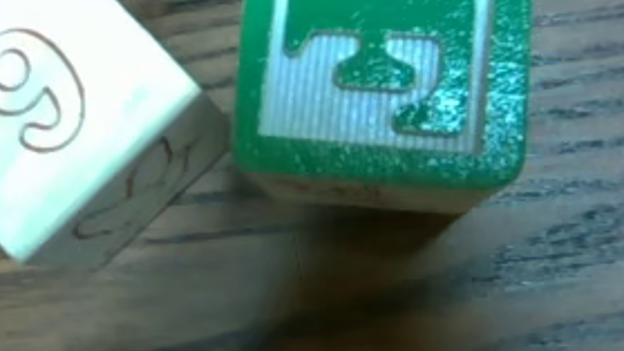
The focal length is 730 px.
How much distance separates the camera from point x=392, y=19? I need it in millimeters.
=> 81 mm
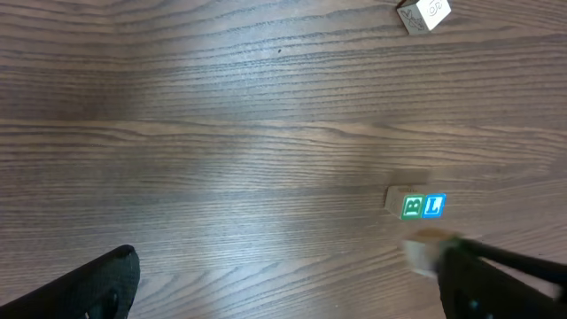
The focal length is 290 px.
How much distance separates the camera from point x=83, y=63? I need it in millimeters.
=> 224 mm
